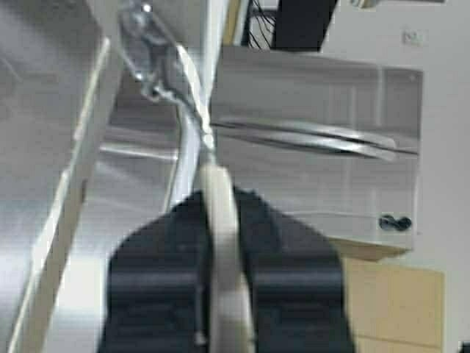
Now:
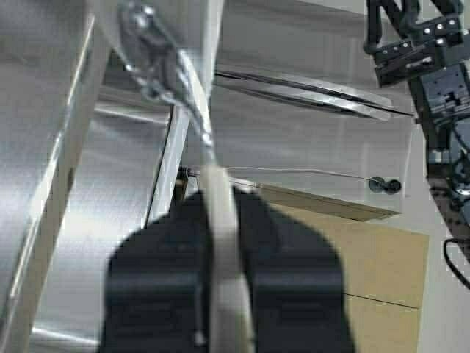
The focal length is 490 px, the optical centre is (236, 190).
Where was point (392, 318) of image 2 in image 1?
out of view
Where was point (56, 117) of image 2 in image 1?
[67, 137]
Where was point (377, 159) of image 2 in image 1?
[385, 198]
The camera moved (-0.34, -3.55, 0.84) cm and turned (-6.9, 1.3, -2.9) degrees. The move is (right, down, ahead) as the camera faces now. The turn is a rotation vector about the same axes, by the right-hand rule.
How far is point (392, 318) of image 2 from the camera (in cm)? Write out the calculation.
Same point in image 1: out of view, so can't triangulate
Depth ≈ 134.0 cm
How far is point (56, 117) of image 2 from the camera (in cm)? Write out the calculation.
Same point in image 1: (67, 137)
Lens distortion: small
With the camera's turn undone = (67, 137) rotated by (6.9, -1.3, 2.9) degrees = (55, 66)
Parallax in y = 66 − 117 = -51 px
Pixels from centre = 66 − 190 = -124 px
Depth = (focal length × move down − pixels from centre × move ahead) / parallax = (490 × (-3.55) − (-124) × 0.84) / (-51) = (-1739.5 − (-104.16)) / (-51) = -1635.34 / (-51) = 32.1 cm
